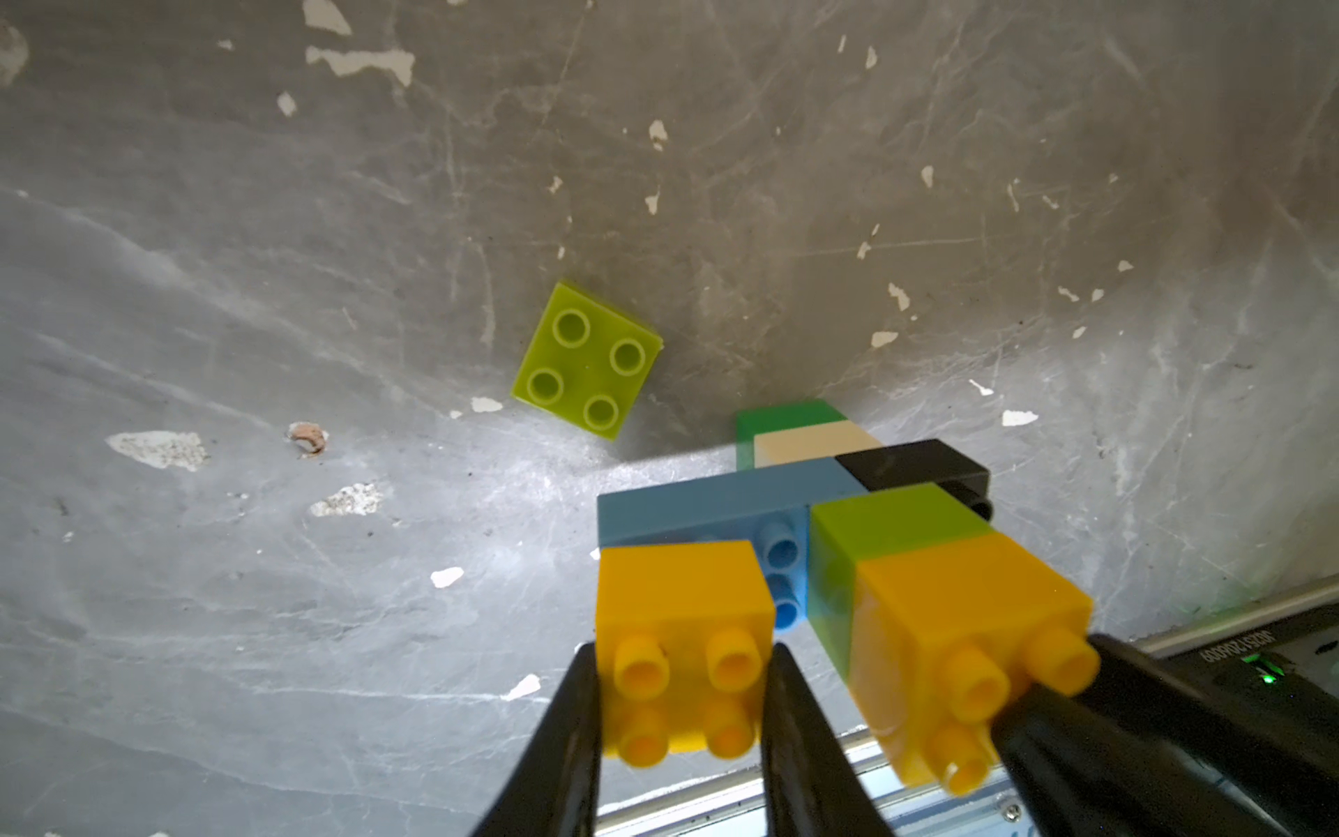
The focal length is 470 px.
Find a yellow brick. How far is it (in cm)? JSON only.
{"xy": [685, 612], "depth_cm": 8.2}
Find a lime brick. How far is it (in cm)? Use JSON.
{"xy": [593, 353], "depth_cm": 12.6}
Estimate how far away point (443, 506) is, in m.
0.15
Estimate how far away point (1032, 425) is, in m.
0.19
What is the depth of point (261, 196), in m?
0.12
